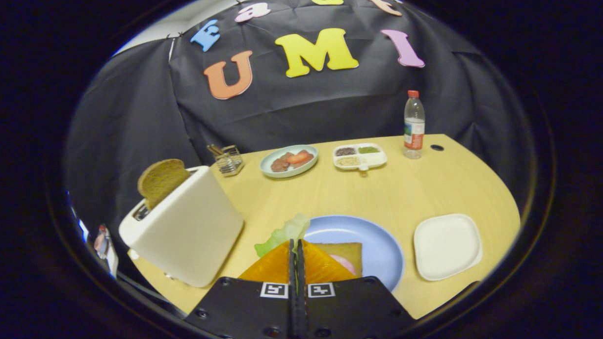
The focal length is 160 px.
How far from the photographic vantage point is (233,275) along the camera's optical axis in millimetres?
189

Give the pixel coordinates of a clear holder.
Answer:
(227, 160)

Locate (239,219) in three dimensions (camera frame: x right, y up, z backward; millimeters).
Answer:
(-125, -116, -288)

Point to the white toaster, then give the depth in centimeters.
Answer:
(186, 227), 16.3 centimeters

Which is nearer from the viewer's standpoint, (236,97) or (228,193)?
(228,193)

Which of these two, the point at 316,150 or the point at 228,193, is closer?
the point at 228,193

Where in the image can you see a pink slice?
[345, 263]

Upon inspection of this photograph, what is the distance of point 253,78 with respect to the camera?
0.670 m

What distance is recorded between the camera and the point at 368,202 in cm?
30.1

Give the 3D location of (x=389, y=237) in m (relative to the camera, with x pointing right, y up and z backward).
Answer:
(0.129, -0.114, -0.185)

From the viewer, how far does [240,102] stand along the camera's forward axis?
0.746m

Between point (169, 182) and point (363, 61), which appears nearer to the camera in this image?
point (169, 182)

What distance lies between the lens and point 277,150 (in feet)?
2.039

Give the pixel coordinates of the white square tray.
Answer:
(446, 244)

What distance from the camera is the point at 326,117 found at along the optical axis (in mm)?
734

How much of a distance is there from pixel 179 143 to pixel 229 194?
728 mm

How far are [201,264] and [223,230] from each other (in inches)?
3.43

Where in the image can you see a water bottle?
(414,124)

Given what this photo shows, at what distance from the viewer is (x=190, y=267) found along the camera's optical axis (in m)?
0.139

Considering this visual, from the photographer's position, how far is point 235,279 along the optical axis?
5.9 centimetres

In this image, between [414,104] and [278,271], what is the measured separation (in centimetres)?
50.0

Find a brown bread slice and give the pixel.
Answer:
[162, 180]

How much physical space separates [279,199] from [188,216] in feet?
0.768
